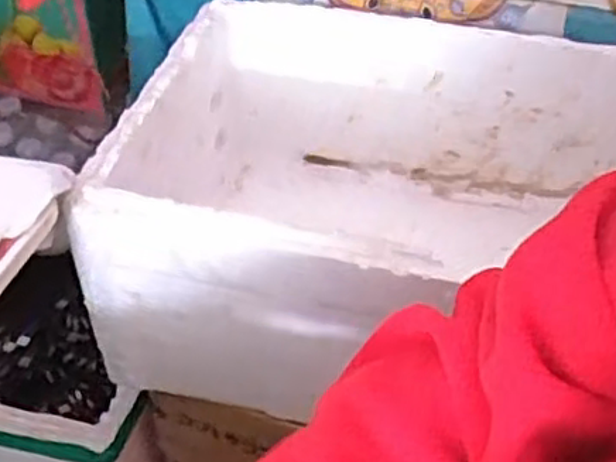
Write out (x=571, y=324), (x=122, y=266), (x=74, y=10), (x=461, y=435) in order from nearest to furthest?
1. (x=571, y=324)
2. (x=461, y=435)
3. (x=122, y=266)
4. (x=74, y=10)

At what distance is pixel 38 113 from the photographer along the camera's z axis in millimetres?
1254

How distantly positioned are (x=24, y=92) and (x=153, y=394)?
2.011 feet

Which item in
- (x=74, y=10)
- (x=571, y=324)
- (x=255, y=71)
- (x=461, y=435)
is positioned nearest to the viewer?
(x=571, y=324)

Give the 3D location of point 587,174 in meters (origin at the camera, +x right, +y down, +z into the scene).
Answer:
(0.295, -0.060, 0.861)

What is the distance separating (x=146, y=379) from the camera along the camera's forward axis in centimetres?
77.0

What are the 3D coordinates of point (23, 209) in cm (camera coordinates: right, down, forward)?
(-20.0, -1.6, 60.9)

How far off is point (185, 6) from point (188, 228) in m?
0.38

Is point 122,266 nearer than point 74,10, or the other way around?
point 122,266

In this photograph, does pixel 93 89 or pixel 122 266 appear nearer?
pixel 122 266

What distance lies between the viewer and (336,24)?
2.815 ft

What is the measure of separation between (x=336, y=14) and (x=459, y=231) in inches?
10.79

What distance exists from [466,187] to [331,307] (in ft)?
1.15

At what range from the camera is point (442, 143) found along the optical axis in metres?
0.91

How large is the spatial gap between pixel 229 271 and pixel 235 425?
0.21 m

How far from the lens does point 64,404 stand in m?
0.92

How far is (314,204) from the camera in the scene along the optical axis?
95.5 cm

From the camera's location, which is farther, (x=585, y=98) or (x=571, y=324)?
(x=585, y=98)

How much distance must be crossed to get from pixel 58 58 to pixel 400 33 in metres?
0.53

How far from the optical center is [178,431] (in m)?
0.84

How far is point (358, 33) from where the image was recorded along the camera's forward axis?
85.7 cm

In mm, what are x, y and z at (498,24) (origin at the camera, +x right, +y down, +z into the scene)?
(190, -206, 811)

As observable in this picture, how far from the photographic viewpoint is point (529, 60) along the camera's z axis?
2.679 ft
